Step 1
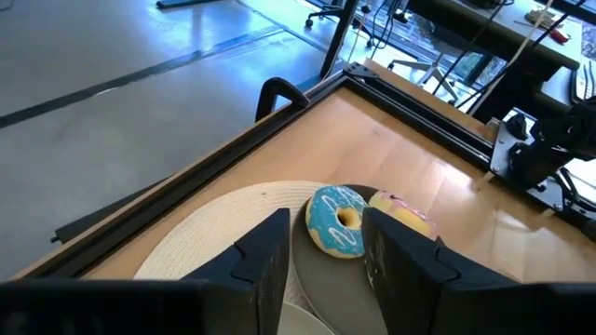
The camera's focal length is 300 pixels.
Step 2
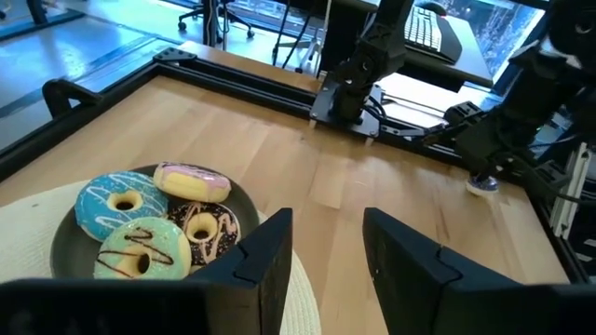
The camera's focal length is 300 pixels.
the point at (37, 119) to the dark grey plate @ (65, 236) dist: 185 centimeters
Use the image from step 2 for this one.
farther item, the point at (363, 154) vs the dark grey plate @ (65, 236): the point at (363, 154)
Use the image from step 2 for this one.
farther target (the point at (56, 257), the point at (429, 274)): the point at (56, 257)
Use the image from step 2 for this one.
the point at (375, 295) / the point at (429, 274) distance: 30 centimeters
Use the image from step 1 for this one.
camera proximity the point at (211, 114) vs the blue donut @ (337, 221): the blue donut @ (337, 221)
